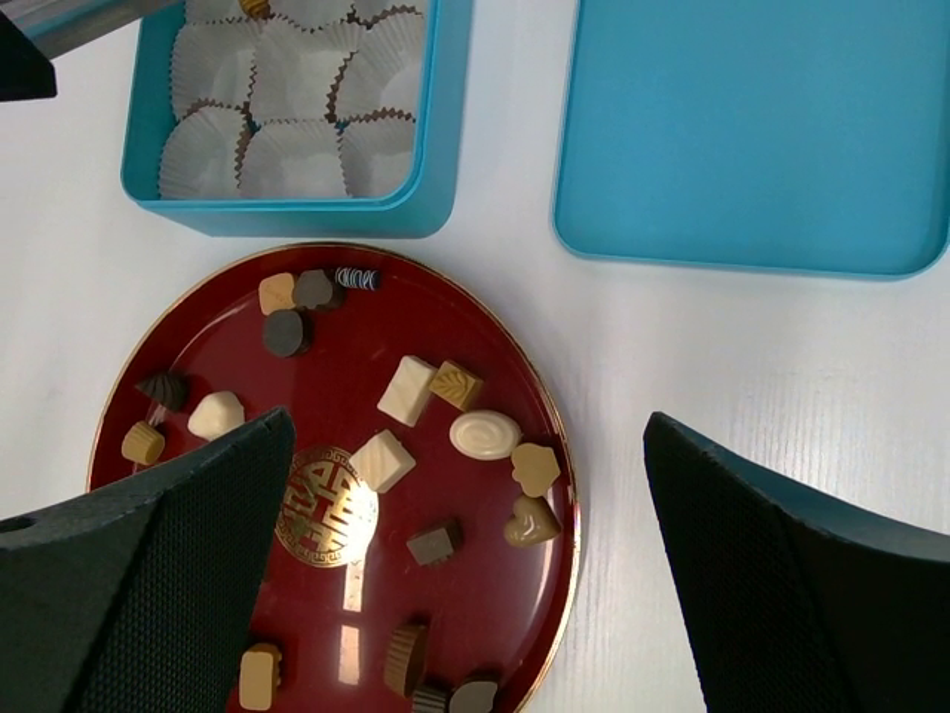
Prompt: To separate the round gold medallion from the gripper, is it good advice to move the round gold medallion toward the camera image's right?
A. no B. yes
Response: A

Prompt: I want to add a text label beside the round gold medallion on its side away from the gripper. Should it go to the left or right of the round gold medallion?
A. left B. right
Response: A

